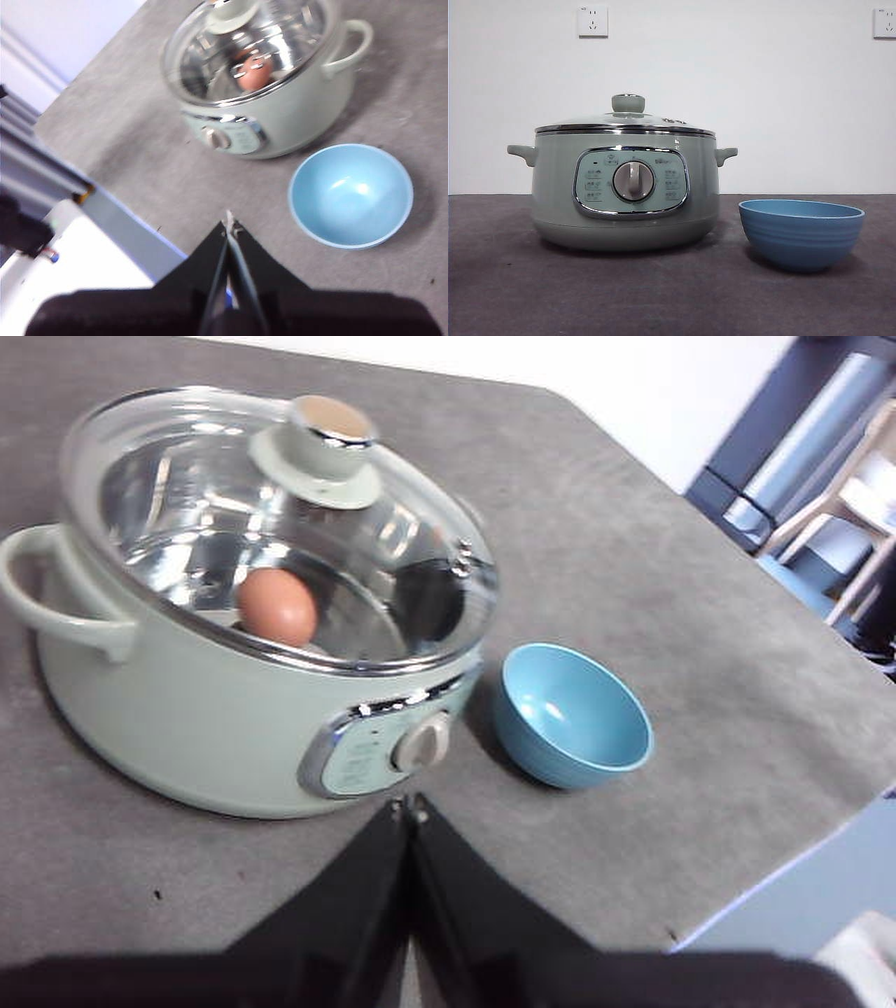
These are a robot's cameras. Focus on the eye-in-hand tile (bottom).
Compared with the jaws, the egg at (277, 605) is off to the left.
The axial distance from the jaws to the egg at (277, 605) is 11.5 in.
